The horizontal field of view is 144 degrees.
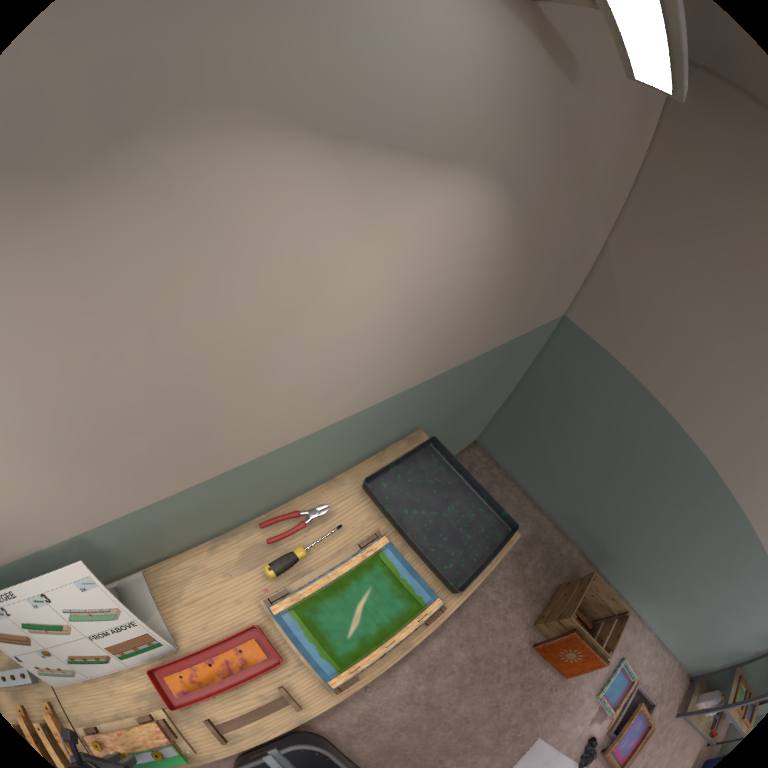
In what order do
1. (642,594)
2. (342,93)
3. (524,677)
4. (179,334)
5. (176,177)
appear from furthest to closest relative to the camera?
1. (642,594)
2. (524,677)
3. (179,334)
4. (342,93)
5. (176,177)

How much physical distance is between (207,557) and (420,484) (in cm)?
57.1

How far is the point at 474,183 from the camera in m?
0.347

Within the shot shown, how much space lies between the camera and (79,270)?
13.6cm

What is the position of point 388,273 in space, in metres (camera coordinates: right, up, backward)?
(0.006, 0.144, -0.380)

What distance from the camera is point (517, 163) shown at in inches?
14.26

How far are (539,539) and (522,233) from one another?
6.088 ft

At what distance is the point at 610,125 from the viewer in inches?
16.34

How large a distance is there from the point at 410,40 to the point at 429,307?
15.81 inches

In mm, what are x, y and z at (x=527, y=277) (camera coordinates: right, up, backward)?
(371, 276, -696)

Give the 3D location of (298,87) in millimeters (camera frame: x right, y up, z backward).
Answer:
(-66, 230, -150)

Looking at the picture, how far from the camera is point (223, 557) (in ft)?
1.739

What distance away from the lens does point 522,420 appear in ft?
5.737

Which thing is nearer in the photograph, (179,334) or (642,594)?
(179,334)

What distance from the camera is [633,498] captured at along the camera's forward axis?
1246 millimetres

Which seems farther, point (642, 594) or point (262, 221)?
point (642, 594)

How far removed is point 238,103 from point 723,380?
1.755 metres

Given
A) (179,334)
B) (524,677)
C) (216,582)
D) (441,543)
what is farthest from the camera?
(524,677)

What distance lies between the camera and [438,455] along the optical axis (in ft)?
2.872

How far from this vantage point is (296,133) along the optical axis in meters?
0.182

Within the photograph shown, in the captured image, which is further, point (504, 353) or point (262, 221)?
point (504, 353)

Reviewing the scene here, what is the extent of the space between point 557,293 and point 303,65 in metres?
1.134

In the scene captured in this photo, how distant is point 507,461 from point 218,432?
6.400 ft
